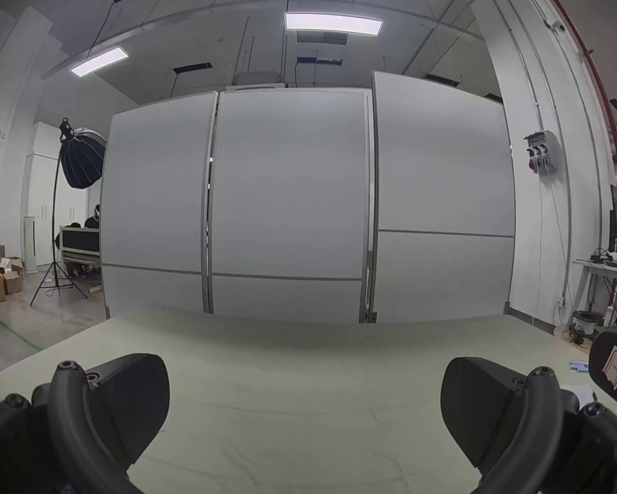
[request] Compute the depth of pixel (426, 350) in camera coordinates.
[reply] Approx. 78.6 centimetres
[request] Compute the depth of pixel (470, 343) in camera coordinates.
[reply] Approx. 79.5 centimetres
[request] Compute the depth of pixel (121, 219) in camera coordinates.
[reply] Approx. 141.1 centimetres
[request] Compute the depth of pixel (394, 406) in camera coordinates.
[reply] Approx. 50.4 centimetres
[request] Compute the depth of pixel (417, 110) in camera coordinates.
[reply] Approx. 135.7 centimetres
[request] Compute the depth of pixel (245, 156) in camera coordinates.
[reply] Approx. 139.5 centimetres
